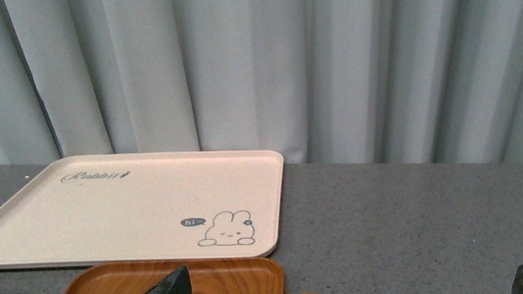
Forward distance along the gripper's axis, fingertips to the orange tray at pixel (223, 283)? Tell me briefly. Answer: That'd be 22.9 centimetres.
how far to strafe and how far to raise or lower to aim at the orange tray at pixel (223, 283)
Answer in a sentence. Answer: 10.3 centimetres to the left and 22.4 centimetres down should do it.
